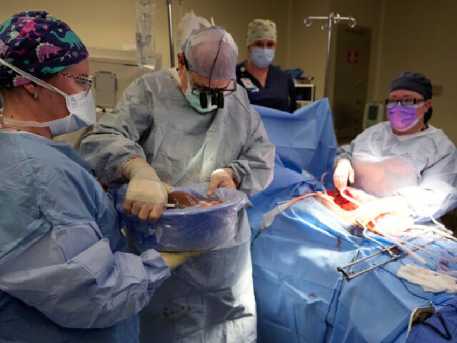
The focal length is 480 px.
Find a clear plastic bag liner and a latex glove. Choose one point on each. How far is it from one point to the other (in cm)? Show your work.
Clear plastic bag liner: pixel (187, 221), depth ≈ 123.0 cm
Latex glove: pixel (143, 191), depth ≈ 121.1 cm
Difference across the image ≈ 13.5 cm
Depth difference = 123.0 - 121.1 = 1.9 cm
Straight-line distance = √(difference across the image² + depth difference²) = √(13.5² + 1.9²) = 13.6 cm
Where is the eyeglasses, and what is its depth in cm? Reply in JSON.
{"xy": [213, 90], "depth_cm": 147.1}
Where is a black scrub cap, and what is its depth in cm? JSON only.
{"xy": [415, 87], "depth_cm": 192.5}
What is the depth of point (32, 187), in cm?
100.6
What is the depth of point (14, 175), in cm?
100.3
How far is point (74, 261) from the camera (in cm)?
100.8
